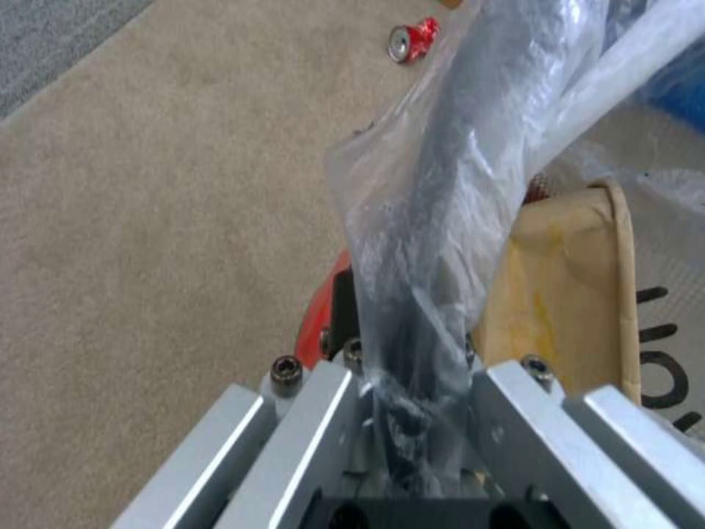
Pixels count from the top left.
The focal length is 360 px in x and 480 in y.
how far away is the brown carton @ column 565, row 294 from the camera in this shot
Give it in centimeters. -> 14.9 centimeters
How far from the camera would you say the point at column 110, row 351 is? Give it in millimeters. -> 355 millimeters
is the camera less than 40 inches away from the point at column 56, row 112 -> yes
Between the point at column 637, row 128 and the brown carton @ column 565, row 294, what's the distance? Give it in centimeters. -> 6.2 centimeters
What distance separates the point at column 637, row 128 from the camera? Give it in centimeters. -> 15.2 centimeters
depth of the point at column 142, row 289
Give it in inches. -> 15.4 inches
